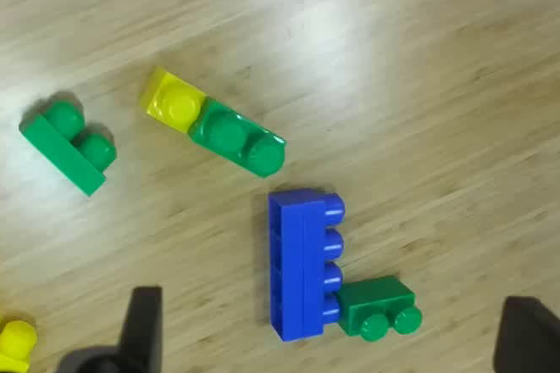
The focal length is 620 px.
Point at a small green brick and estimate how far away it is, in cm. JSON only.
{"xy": [379, 308], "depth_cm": 54.2}
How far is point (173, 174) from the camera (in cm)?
49.2
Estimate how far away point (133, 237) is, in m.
0.504
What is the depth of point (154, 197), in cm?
49.5
